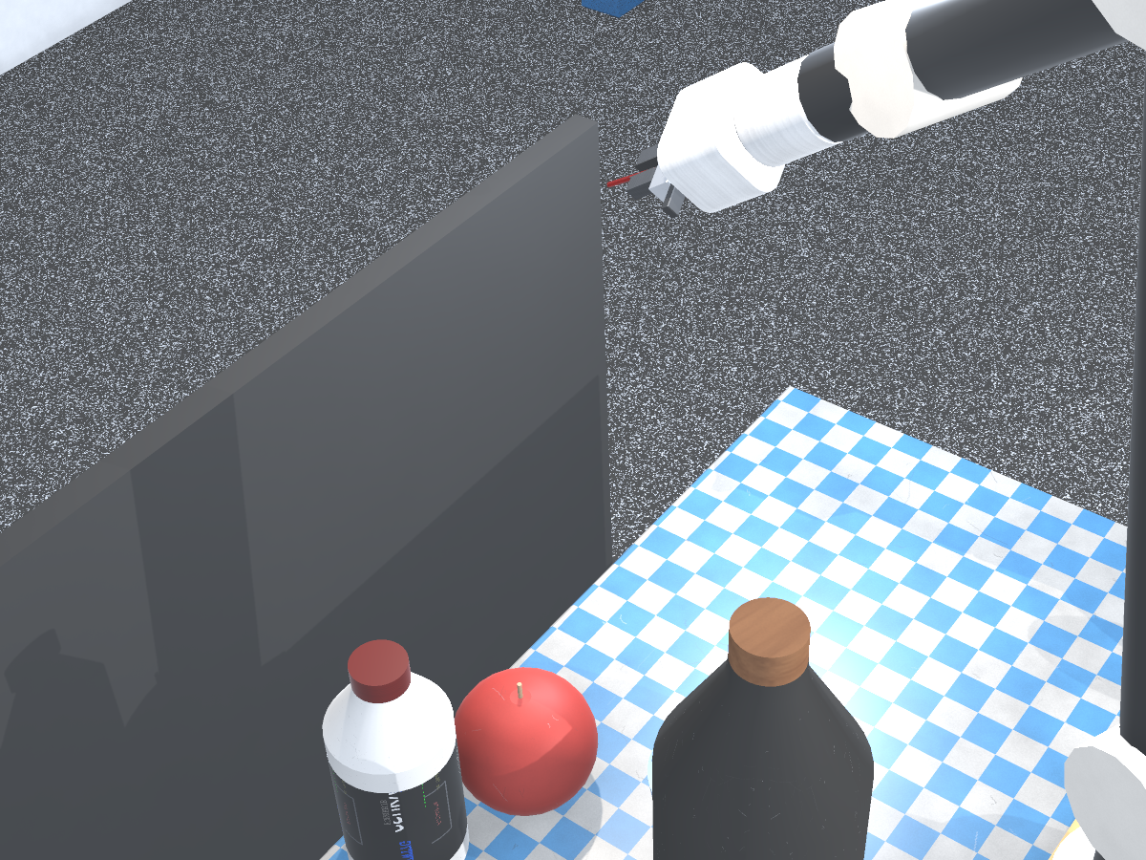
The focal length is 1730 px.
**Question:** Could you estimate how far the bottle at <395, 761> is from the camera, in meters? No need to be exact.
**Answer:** 0.9 m.

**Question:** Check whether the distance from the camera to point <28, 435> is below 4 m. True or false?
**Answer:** True.

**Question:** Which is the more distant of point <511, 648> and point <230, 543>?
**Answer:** Point <511, 648>.

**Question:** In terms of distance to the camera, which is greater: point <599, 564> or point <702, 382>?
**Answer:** Point <702, 382>.

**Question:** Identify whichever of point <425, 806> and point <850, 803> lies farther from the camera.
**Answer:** Point <425, 806>.

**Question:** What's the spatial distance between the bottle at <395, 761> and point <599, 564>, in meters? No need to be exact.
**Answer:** 0.6 m.

